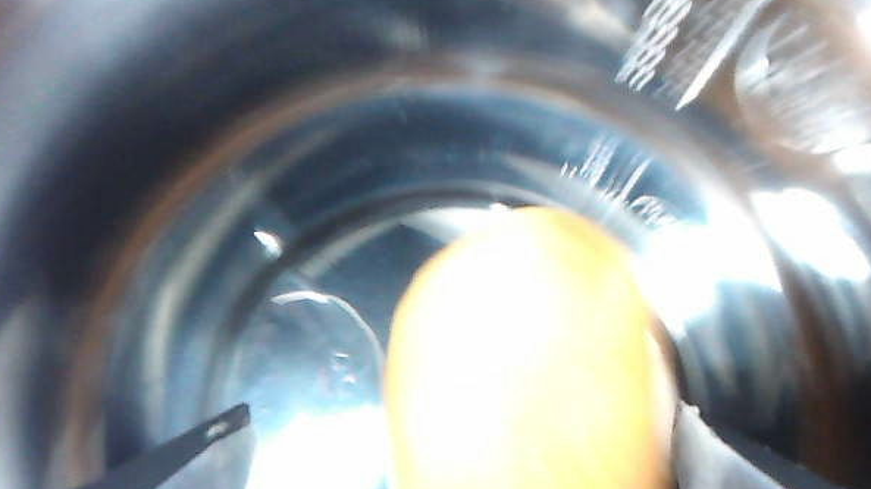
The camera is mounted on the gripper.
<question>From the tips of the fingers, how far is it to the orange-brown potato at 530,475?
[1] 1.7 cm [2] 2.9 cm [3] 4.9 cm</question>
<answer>2</answer>
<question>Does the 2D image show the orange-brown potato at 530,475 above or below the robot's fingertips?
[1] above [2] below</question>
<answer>2</answer>
